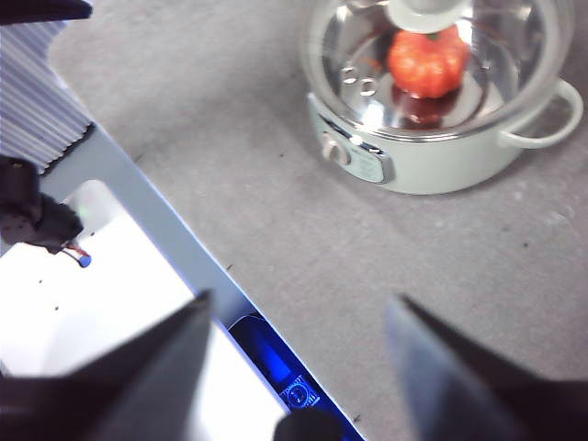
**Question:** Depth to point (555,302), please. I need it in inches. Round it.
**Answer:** It's about 16 in away.

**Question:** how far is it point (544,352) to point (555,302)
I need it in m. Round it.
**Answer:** Looks like 0.05 m.

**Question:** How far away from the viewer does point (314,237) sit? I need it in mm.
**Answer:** Estimated at 491 mm.

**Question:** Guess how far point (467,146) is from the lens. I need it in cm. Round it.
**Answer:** I'd estimate 36 cm.

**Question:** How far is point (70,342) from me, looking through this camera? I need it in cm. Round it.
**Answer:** Somewhere near 52 cm.

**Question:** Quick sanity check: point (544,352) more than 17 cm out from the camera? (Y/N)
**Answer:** Y

